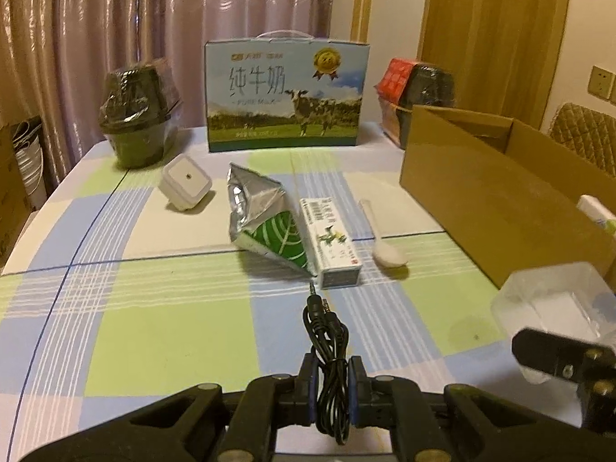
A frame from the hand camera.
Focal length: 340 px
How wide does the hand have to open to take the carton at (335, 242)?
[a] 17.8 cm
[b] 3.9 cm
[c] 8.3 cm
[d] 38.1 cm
b
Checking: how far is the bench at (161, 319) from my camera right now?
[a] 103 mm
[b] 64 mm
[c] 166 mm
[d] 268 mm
d
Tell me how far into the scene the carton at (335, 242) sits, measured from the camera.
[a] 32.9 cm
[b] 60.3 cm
a
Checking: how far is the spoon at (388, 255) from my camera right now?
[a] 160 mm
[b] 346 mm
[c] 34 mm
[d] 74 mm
b
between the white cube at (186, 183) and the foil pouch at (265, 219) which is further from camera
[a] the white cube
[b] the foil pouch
a
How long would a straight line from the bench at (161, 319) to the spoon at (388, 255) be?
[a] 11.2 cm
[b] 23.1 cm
b
